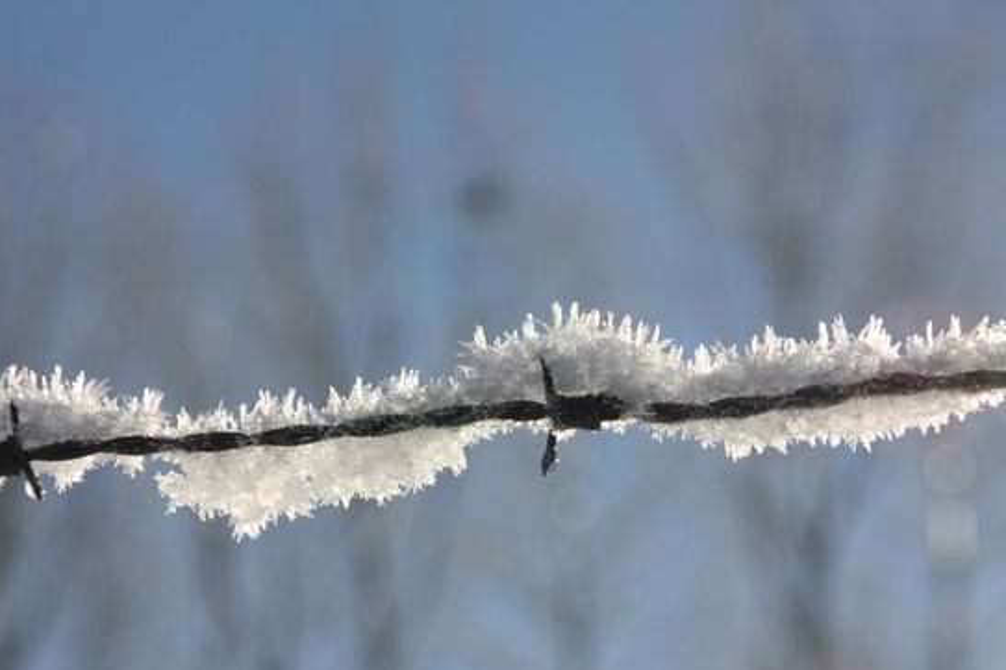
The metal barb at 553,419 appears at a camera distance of 35.6 centimetres.
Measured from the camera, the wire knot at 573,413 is 35.6 centimetres away.
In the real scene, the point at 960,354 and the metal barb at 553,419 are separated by 9.0 centimetres, point to point.
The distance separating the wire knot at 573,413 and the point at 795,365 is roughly 5.0 centimetres.
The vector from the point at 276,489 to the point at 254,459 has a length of 0.9 centimetres.
